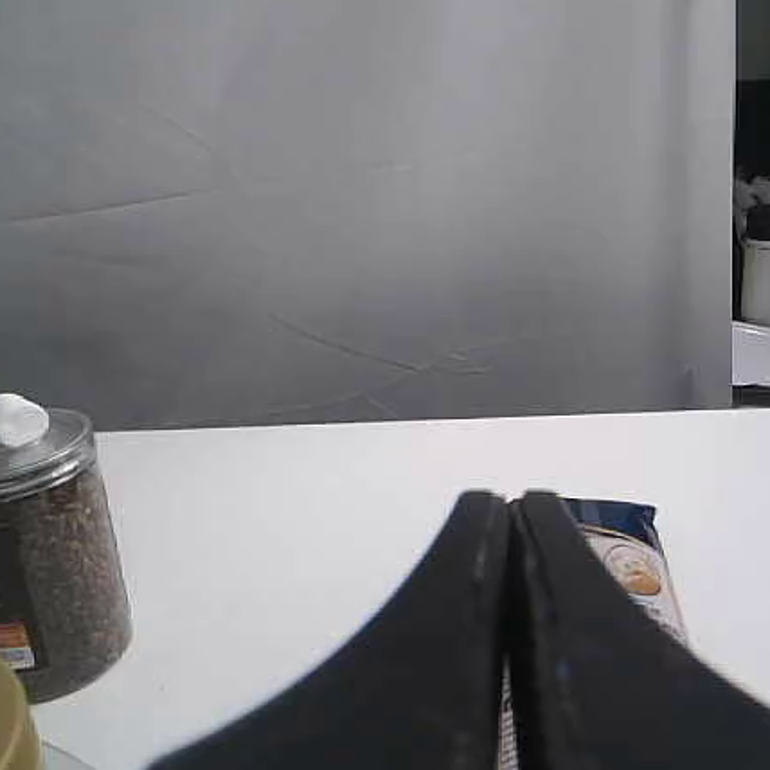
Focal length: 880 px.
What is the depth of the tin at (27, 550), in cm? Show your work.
Real size ~ 12.2 cm
Edges: (5, 447), (58, 695)
Size in the image = sqrt((58 - 5)**2 + (695 - 447)**2) = 254 px
Depth = focal length * real size / size in the image = 880 * 12.2 / 254 = 42.3 cm
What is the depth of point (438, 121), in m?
0.867
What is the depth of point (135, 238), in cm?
90.6
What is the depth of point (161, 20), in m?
0.829
